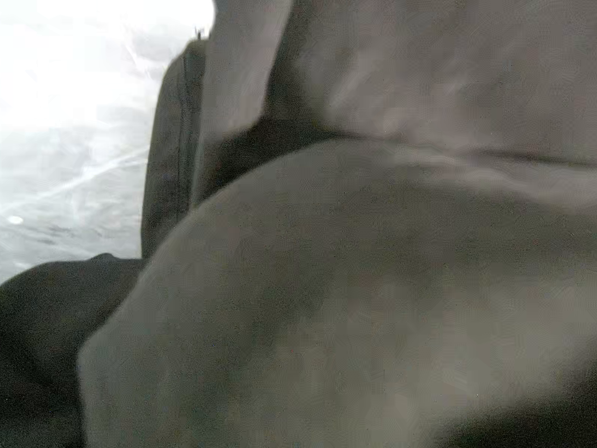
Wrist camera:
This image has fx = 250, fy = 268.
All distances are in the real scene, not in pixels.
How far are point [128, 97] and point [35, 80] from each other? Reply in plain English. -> roughly 3.9 cm
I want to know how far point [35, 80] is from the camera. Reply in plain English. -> Roughly 12.6 cm from the viewpoint.
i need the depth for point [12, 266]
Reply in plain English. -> Maybe 11.1 cm.
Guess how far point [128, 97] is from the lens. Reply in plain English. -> Depth: 14.5 cm.
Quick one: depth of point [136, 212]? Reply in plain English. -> 13.8 cm from the camera.
